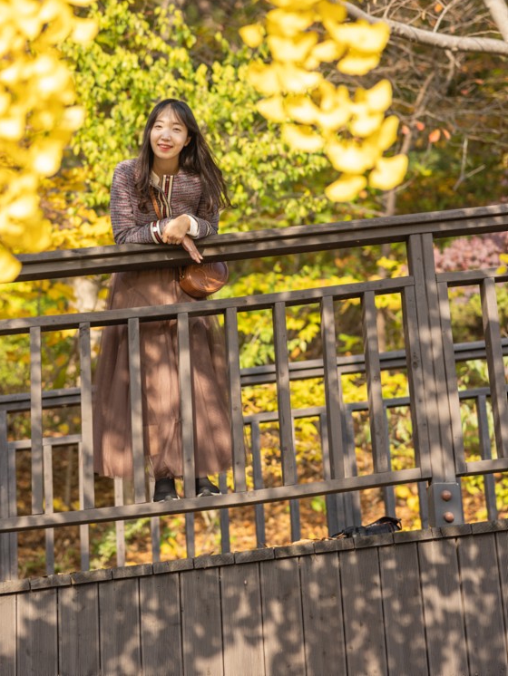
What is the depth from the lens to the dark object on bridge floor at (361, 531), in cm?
970.1
